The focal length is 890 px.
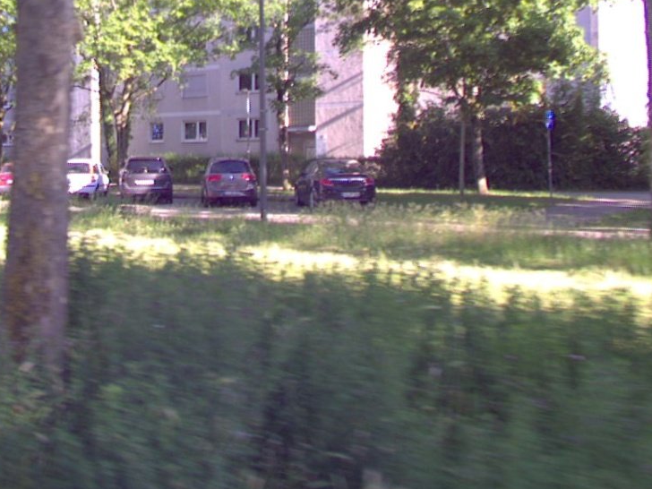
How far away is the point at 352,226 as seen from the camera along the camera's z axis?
13.7 meters

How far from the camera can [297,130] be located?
47.7 m

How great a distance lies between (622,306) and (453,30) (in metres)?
19.6

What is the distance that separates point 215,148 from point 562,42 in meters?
31.6

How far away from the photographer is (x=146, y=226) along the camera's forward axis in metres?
16.1

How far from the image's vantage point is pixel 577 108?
34094 millimetres

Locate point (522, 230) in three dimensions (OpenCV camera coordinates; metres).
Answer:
(2.85, -0.24, 14.02)

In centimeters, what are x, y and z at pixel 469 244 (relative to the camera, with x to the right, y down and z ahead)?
(204, -2, 1370)

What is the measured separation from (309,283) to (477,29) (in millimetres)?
16307

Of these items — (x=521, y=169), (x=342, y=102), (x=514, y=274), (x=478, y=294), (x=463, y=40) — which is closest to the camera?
(x=478, y=294)

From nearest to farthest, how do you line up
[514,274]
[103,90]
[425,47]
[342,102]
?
[514,274]
[425,47]
[103,90]
[342,102]

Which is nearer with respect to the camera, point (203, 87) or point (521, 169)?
point (521, 169)

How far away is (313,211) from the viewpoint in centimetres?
2586

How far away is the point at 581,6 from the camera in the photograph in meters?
29.3

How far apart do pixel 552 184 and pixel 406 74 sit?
11618 mm

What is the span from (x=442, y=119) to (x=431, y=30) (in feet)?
41.9

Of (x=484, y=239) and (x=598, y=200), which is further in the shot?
(x=598, y=200)

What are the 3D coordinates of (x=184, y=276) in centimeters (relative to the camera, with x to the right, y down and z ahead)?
(-156, 34, 975)

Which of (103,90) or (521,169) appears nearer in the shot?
(521,169)

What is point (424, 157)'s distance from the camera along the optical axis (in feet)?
121

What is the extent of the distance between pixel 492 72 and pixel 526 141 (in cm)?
852

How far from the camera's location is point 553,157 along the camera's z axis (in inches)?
1393

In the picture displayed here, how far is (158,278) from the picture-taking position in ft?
31.9
